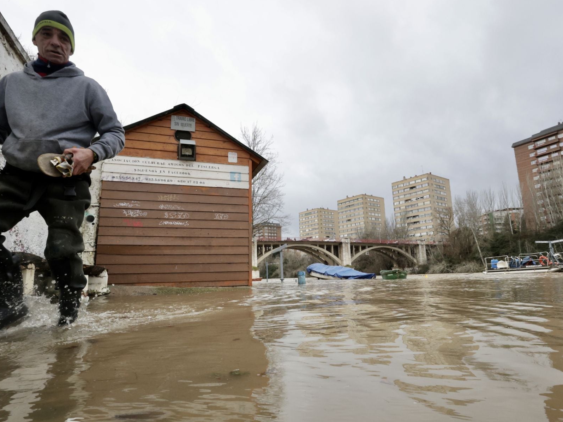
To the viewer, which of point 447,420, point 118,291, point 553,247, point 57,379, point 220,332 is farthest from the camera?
point 553,247

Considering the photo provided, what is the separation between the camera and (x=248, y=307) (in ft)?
9.84

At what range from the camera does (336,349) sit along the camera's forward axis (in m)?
1.30

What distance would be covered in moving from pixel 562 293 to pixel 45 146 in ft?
16.0

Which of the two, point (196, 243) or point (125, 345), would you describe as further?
point (196, 243)

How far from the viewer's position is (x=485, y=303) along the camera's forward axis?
286cm

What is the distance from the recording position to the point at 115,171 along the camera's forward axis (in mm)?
7271

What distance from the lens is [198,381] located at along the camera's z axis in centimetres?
95

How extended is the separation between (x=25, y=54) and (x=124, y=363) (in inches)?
179

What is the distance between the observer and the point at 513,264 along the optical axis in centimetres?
2348

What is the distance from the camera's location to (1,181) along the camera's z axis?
1.95 metres

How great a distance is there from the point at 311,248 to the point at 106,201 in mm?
34139

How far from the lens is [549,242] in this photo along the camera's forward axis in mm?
18340

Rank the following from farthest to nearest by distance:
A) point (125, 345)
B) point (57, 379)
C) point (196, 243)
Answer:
point (196, 243), point (125, 345), point (57, 379)

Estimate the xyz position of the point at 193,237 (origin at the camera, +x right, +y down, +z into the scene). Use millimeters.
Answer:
(-1985, 597, 7511)

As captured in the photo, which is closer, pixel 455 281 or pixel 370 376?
pixel 370 376

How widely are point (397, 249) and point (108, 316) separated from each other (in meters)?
44.9

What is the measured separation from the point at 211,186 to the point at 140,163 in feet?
5.34

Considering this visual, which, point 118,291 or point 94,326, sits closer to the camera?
point 94,326

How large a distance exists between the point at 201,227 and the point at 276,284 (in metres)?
6.01

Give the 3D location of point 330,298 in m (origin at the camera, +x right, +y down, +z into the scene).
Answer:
(0.55, 0.99, 3.86)

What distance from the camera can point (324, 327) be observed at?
1783 mm

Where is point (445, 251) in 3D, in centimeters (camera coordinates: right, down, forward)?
(1845, 459, 3926)
